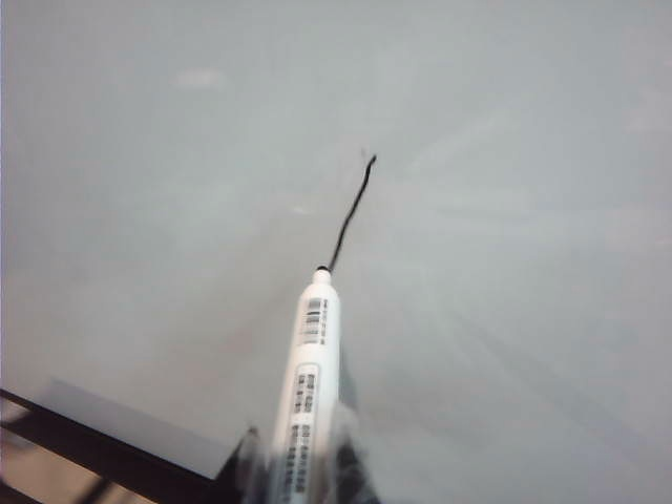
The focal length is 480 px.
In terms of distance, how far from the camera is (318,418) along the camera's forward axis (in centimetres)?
11.2

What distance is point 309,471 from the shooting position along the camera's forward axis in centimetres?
9.8

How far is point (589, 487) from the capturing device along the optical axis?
25.9 cm

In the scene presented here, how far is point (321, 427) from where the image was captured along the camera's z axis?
0.360ft

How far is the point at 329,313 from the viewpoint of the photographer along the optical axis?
0.152m
